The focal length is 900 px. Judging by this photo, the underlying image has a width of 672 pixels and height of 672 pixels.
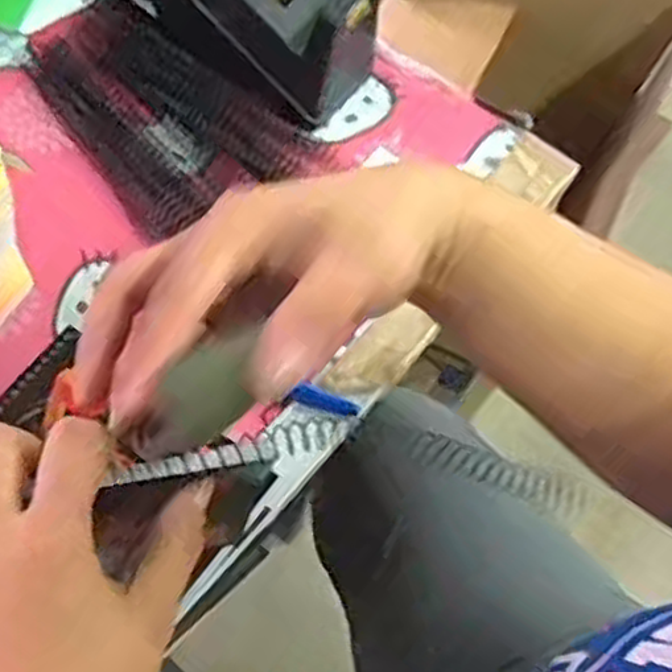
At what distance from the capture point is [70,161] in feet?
2.095

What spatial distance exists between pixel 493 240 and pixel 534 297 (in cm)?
2.9

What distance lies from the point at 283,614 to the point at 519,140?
0.666m

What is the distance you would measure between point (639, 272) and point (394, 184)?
0.110 m

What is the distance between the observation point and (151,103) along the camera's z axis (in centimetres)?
67.0

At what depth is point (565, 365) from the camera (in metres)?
0.385

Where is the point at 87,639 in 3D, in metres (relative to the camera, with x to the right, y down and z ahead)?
(-0.077, 0.094, 0.262)

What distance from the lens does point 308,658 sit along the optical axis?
111.5cm

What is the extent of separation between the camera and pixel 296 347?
29.8 centimetres

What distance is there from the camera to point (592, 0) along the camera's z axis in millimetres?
1175

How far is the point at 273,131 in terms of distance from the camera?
26.85 inches

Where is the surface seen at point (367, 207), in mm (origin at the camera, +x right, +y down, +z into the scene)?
(9, -45, 345)

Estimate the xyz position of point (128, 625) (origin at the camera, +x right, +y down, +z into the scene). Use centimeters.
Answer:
(-6.7, 9.4, 27.5)

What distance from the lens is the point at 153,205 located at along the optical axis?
623 millimetres

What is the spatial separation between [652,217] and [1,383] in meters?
1.688

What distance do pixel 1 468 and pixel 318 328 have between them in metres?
0.118

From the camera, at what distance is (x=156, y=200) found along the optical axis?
0.626m
